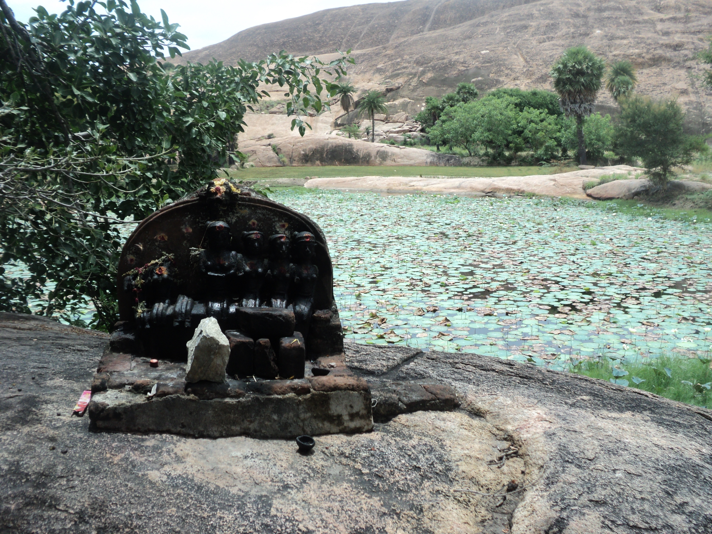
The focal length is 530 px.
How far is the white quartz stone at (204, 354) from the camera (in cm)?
230.5
